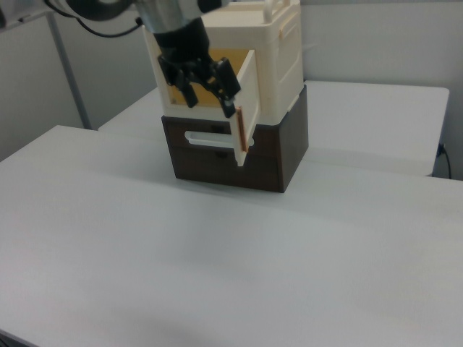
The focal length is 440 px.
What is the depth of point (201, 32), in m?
0.640
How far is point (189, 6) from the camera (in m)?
0.593
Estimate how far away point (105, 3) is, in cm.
51.7
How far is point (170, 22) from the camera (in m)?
0.599
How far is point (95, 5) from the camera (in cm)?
51.4
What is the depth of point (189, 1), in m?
0.589
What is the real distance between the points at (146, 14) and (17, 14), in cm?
16.6
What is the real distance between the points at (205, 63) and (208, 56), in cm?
1.2
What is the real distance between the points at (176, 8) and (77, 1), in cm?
13.4
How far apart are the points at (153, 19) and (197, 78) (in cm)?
11.4
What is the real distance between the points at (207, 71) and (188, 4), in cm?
10.5
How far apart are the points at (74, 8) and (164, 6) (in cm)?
12.0
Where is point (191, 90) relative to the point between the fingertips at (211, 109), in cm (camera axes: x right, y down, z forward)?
-3.6, -3.4, 1.1
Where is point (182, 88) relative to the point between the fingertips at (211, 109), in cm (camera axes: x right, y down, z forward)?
-4.9, -3.5, -0.5
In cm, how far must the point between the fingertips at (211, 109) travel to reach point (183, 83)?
6.5
